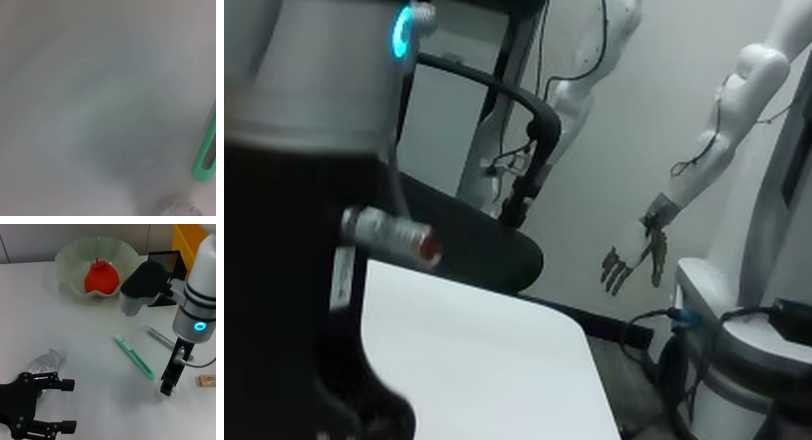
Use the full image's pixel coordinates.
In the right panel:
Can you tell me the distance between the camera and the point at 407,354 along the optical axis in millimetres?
676

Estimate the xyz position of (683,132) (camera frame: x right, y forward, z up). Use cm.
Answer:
(39.6, 293.2, 21.4)

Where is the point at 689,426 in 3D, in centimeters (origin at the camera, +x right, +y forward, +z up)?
(36.1, 264.7, -44.2)

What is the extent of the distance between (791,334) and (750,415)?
0.217 metres

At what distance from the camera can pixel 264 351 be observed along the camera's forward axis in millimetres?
315

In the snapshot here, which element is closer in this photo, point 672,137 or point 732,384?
point 732,384

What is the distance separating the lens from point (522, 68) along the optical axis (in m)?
2.552

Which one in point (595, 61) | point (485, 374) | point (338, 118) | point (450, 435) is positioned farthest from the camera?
point (595, 61)

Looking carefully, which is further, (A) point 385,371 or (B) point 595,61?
(B) point 595,61

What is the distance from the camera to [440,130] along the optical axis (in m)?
2.583

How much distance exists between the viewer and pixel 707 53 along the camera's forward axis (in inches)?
112.95

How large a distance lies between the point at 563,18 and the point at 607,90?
0.973ft

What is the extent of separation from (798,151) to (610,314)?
674mm

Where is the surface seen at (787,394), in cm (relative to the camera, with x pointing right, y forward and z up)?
(33.3, 156.2, -21.7)

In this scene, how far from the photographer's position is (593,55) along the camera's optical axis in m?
2.335

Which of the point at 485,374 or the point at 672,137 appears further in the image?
the point at 672,137

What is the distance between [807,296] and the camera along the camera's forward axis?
9.158 ft

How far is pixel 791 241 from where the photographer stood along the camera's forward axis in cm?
273.8

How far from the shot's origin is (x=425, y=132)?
101.61 inches

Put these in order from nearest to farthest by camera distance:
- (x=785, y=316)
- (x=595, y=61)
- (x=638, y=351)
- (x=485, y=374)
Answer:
(x=485, y=374) < (x=595, y=61) < (x=785, y=316) < (x=638, y=351)

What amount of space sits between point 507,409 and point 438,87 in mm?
1949

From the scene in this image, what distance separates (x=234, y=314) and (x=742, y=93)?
2.224 metres

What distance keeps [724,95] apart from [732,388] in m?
0.612
